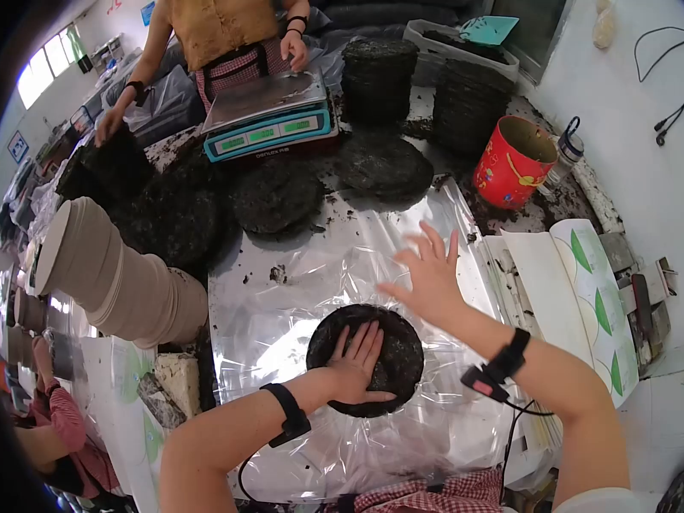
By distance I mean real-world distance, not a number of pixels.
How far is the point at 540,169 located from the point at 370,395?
553mm

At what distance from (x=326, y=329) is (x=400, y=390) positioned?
0.149 metres

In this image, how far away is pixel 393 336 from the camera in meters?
0.414

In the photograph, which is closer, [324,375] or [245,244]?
[324,375]

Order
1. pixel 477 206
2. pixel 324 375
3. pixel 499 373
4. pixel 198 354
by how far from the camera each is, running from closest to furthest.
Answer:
pixel 499 373 < pixel 324 375 < pixel 198 354 < pixel 477 206

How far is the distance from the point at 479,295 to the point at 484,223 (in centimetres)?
18.7

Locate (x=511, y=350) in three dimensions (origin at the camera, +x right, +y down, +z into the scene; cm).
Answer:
(18.9, 10.8, 23.8)

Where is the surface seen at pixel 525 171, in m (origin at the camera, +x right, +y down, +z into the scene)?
(0.384, -0.186, 0.436)

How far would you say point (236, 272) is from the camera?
556mm

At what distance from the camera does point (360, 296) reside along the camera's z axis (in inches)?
16.01

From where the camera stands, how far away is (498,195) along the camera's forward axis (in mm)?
537

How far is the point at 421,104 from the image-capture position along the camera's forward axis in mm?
776

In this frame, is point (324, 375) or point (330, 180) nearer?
point (324, 375)

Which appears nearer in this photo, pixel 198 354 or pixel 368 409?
pixel 368 409

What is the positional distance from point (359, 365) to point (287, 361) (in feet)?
0.515

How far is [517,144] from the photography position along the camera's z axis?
556 millimetres

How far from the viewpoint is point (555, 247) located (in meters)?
0.490

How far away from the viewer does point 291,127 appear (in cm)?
58.4

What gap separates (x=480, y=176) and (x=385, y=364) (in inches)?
19.48

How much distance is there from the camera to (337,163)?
0.600 meters

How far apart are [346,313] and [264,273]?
0.752 feet

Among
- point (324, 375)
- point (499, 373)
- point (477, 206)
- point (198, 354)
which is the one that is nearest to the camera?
point (499, 373)

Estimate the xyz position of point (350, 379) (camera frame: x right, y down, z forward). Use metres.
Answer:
(0.008, 0.180, 0.354)
